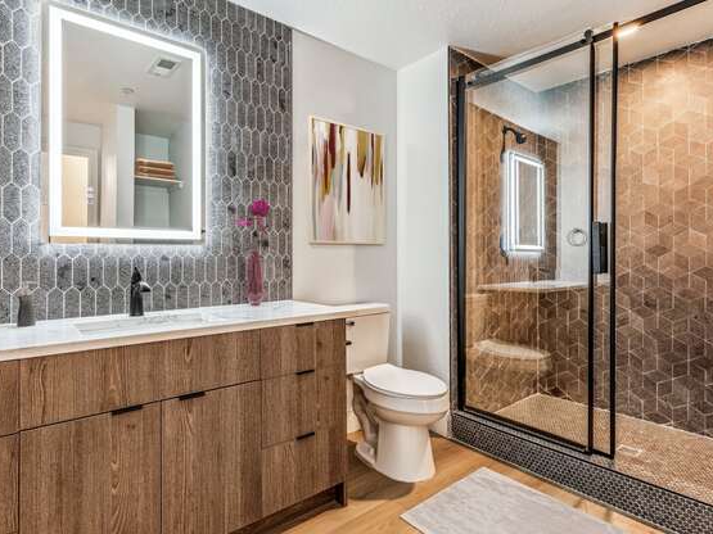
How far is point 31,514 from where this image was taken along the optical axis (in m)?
1.19

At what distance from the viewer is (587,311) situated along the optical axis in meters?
2.19

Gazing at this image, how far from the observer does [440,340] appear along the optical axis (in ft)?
8.90

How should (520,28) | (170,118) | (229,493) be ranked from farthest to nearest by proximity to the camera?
(520,28) > (170,118) > (229,493)

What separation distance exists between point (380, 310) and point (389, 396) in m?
0.56

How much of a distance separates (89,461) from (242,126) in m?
1.62

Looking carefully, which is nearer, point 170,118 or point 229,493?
point 229,493

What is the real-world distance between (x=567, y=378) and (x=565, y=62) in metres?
1.77

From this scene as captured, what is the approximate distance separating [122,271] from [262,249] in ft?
2.25

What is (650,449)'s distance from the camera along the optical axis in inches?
93.3

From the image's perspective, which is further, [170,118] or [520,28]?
[520,28]

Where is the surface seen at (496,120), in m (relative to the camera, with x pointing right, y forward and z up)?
(0.88, 2.62, 0.92)

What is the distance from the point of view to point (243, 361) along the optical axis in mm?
1605

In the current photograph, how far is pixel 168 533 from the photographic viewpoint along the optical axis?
1436 millimetres

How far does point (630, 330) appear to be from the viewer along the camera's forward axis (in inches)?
113

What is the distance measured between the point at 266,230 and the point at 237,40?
99 centimetres

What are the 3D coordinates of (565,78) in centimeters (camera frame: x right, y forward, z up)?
(115, 229, 104)

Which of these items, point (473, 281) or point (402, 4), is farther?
point (473, 281)

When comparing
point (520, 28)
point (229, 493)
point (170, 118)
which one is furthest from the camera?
point (520, 28)

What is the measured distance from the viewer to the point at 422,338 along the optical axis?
2.83 metres

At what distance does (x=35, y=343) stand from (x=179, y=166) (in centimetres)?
106

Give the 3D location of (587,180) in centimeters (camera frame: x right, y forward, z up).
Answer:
(120, 215, 45)

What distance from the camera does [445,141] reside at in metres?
2.67
